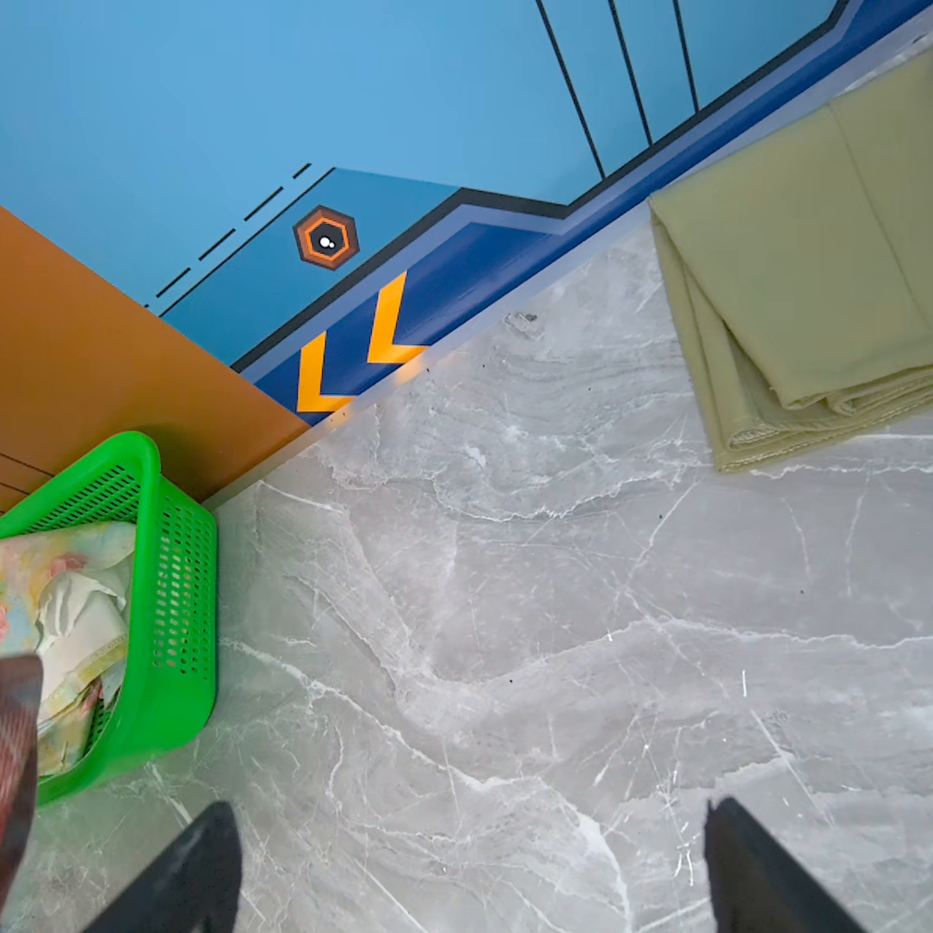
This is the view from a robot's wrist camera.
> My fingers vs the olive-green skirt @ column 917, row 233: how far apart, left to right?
Roughly 0.236 m right.
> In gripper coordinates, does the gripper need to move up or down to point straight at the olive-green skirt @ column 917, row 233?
It's up in the gripper's frame.
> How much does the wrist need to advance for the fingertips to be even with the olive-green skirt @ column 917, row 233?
Still 0.263 m.
